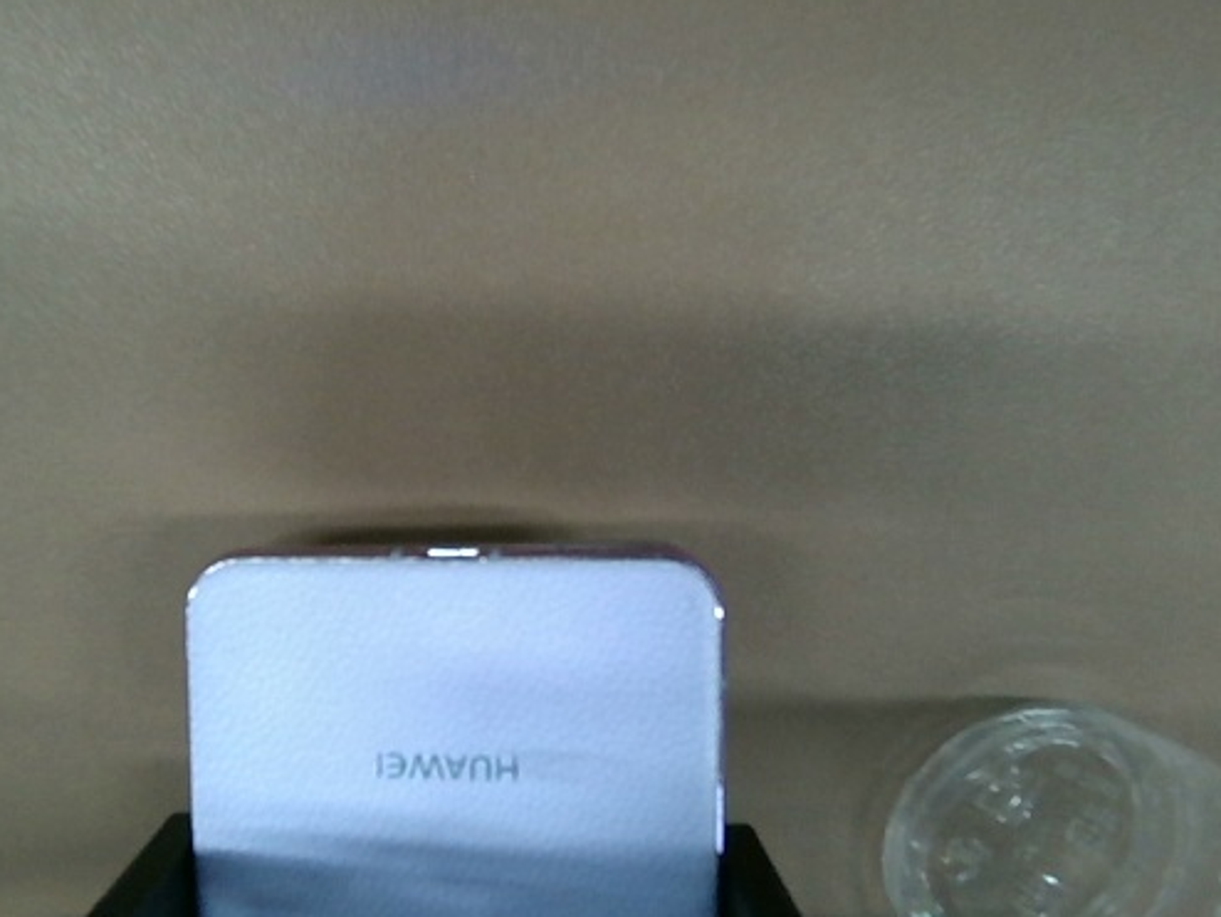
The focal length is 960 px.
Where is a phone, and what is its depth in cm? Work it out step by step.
Pixel: (460, 742)
Edges: (194, 820), (720, 820)
Size in pixels = 720 − 194 = 526 px
Real size ≈ 7.2 cm
Depth = focal length × real size / size in pixels = 960 × 7.2 / 526 = 13.1 cm
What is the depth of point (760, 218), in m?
0.15
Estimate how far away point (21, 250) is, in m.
0.15
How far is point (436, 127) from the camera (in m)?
0.15
